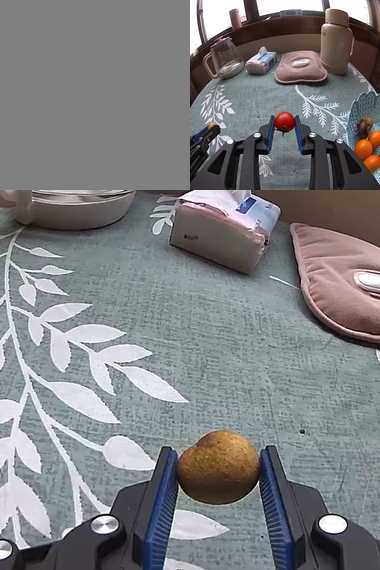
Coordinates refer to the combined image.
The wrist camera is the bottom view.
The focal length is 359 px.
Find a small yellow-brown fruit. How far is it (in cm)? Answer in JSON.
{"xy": [218, 468], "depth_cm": 10.8}
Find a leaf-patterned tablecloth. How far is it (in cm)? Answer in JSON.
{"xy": [48, 342], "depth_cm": 20.9}
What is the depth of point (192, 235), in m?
0.342
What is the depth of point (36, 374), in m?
0.190
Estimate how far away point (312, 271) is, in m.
0.355
